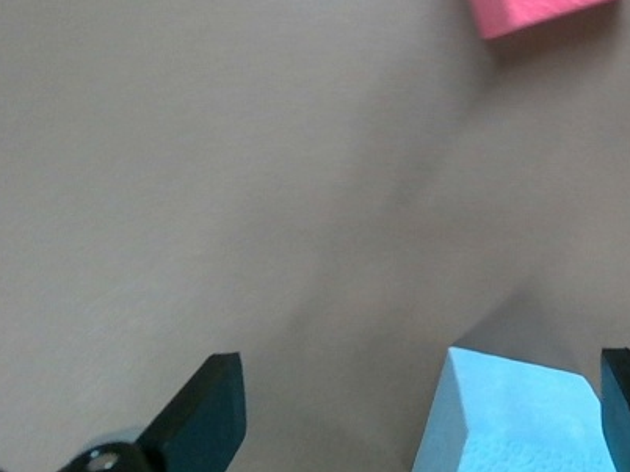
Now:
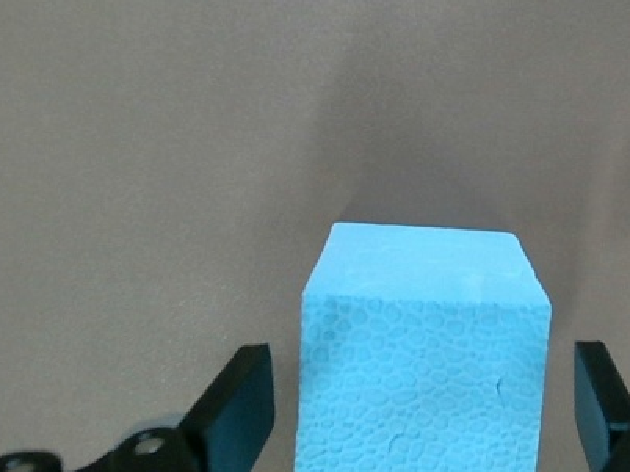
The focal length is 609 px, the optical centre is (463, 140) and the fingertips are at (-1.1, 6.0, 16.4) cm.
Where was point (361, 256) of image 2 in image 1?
[487, 392]
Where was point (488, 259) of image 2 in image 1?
[577, 407]
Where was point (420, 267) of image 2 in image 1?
[534, 411]
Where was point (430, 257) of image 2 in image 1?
[536, 400]
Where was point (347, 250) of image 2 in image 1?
[474, 383]
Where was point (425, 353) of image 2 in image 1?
out of view
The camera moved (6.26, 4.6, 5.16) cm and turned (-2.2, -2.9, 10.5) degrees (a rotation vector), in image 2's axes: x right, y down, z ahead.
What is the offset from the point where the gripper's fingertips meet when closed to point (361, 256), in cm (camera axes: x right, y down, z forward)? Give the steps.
Match in image 1: (487, 392)
Lens distortion: small
Without the rotation = (487, 392) rotated by (2.2, 2.9, -10.5) degrees = (560, 355)
Shift in x = 560 - 361 = 199 px
Pixels from centre = 560 - 463 = 97 px
Depth = (focal length · move right - pixels from centre · move ahead) / shift = (609 · 6.26 - 97 · 5.16) / 199 = (3812.34 - 500.52) / 199 = 3311.82 / 199 = 16.6 cm
Right of the camera = (x - centre x) · depth / focal length = (361 - 463) · 16.6 / 609 = -2.8 cm
Down from the camera = (y - centre y) · depth / focal length = (256 - 140) · 16.6 / 609 = 3.2 cm
Offset = (right, down, depth) - fingertips = (-2.8, 3.2, 16.6) - (-1.1, 6.0, 16.4) = (-1.7, -2.8, 0.2) cm
Would closing now pinch that exact spot? no
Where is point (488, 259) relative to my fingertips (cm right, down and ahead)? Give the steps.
Match in image 1: (577, 407)
Lens distortion: small
Without the rotation = (577, 407) rotated by (2.2, 2.9, -10.5) degrees = (652, 355)
Shift in x = 652 - 488 = 164 px
Pixels from centre = 652 - 463 = 189 px
Depth = (focal length · move right - pixels from centre · move ahead) / shift = (609 · 6.26 - 189 · 5.16) / 164 = (3812.34 - 975.24) / 164 = 2837.1 / 164 = 17.3 cm
Right of the camera = (x - centre x) · depth / focal length = (488 - 463) · 17.3 / 609 = 0.7 cm
Down from the camera = (y - centre y) · depth / focal length = (259 - 140) · 17.3 / 609 = 3.4 cm
Offset = (right, down, depth) - fingertips = (0.7, 3.4, 17.3) - (-1.1, 6.0, 16.4) = (1.8, -2.6, 0.9) cm
Would closing now pinch that exact spot? no
